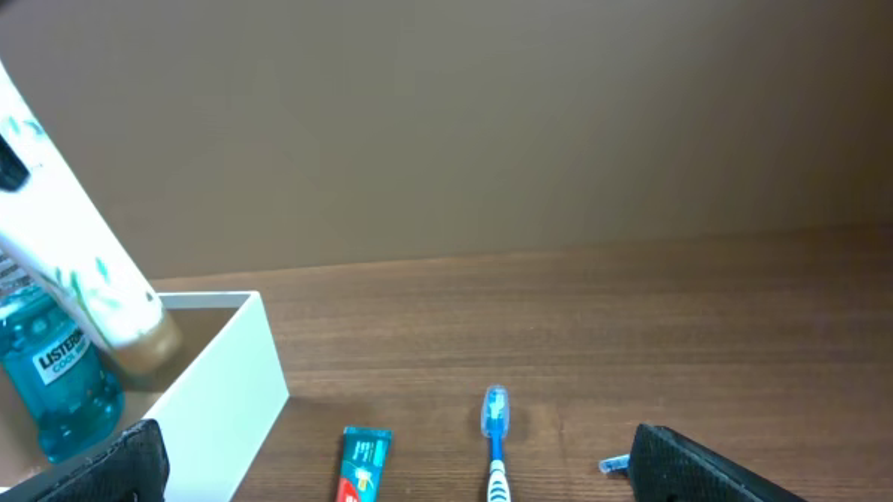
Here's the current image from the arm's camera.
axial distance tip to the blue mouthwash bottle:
197 mm
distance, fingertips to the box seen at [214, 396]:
244 mm
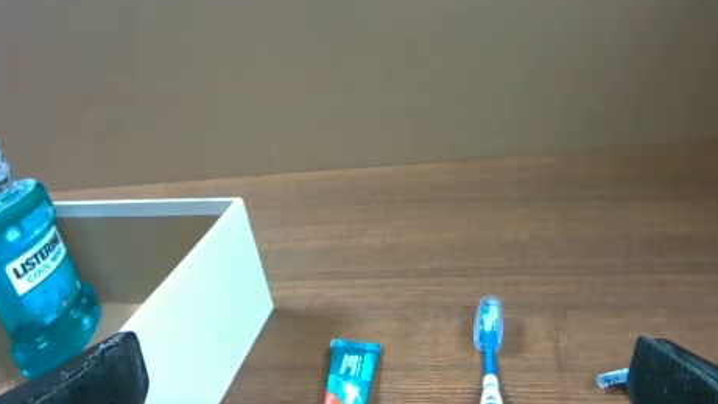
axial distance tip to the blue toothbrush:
188 mm
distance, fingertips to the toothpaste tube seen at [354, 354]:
258 mm
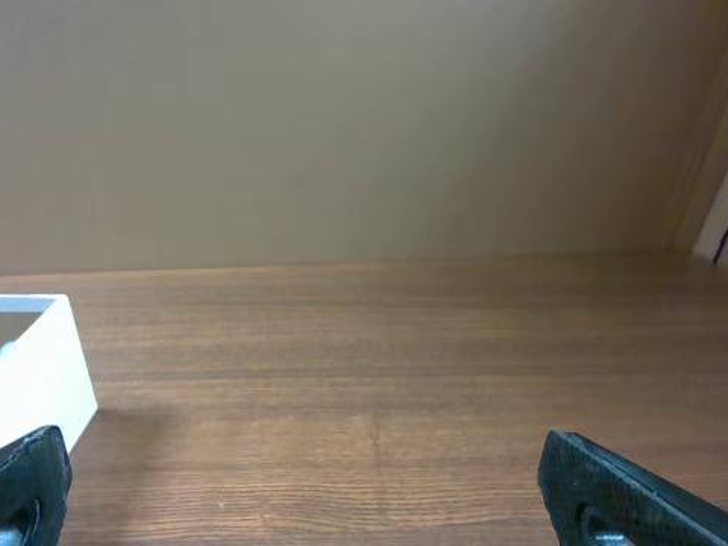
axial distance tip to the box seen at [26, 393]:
164 mm
